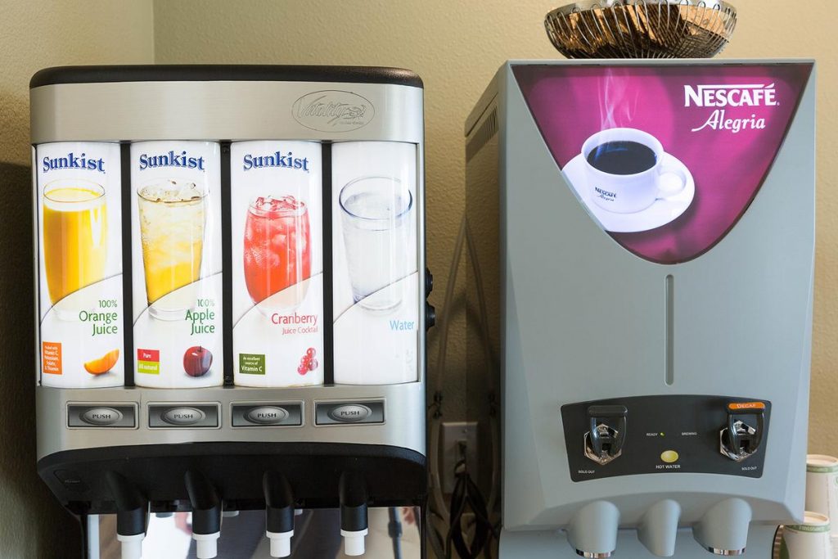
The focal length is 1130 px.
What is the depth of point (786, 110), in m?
1.411
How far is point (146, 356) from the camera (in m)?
1.334
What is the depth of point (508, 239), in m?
1.404
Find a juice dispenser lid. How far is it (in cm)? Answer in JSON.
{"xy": [223, 74], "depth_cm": 132.2}
